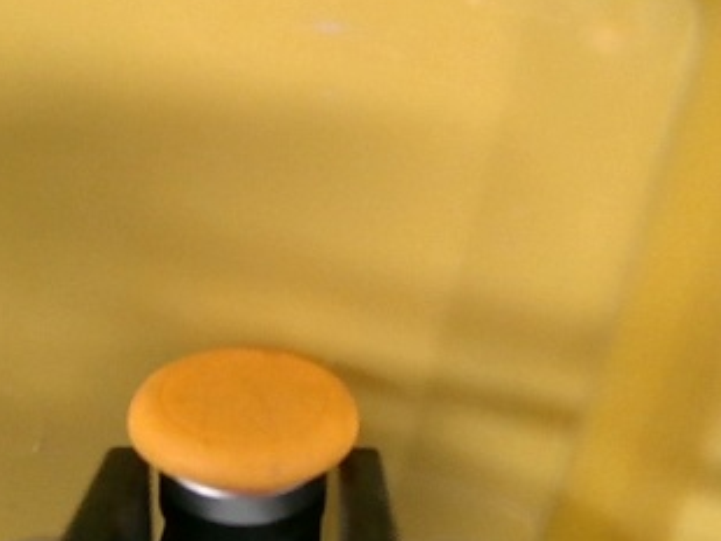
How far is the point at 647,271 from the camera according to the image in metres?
0.165

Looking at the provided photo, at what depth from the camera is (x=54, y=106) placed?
158 mm

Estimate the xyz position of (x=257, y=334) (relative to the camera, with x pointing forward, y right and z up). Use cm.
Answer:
(17.2, -2.0, -1.2)

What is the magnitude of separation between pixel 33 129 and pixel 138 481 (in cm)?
6.5

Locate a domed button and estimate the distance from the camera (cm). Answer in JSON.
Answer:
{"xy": [243, 446], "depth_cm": 14.2}

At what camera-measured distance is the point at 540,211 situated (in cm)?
16.4

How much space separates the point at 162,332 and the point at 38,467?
4.0 cm

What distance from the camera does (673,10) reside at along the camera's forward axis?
0.504 ft

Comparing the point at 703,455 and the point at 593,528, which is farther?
the point at 593,528

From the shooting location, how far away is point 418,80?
15.7 centimetres

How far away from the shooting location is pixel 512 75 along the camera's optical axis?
0.515 feet

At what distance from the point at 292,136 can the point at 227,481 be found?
6.0 cm

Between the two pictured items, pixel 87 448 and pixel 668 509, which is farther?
pixel 87 448

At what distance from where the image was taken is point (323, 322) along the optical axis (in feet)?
0.561

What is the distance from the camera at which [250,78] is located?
0.157 metres

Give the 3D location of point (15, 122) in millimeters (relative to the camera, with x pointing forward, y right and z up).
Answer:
(159, -63, 27)
